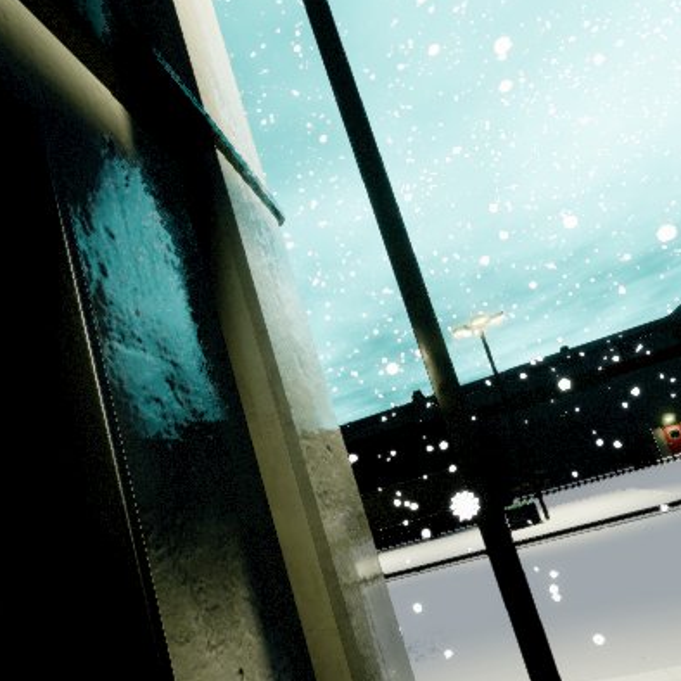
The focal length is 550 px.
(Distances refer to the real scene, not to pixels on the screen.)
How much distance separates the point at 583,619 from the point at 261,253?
10242 millimetres

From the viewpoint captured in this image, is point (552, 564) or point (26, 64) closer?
point (26, 64)

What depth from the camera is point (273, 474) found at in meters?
2.49

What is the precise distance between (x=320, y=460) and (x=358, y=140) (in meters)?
2.66

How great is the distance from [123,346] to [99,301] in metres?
0.16

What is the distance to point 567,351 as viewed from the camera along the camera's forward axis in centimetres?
4919

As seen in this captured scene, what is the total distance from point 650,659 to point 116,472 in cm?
876

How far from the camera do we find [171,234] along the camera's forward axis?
2586mm

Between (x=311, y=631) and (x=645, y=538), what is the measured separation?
56.3 feet

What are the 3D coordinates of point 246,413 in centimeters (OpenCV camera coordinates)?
(-46, 36, 260)

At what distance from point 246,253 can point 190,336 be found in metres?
0.67

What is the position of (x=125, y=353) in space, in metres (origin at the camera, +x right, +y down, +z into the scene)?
(-0.72, 0.05, 1.81)

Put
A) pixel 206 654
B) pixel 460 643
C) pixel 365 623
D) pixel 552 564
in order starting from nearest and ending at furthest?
pixel 206 654
pixel 365 623
pixel 460 643
pixel 552 564

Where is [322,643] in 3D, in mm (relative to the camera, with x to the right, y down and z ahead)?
(-82, 1331, 2261)

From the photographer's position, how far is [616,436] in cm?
4684

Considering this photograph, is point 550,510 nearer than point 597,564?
No

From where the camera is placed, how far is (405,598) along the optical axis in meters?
16.8

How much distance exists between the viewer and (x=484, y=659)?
9.21 meters

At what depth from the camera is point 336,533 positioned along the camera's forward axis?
2.58m

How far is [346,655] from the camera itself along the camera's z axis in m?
2.23

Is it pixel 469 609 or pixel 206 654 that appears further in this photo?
pixel 469 609

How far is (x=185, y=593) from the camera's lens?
1.60 meters

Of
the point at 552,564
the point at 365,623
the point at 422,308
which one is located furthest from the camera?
the point at 552,564
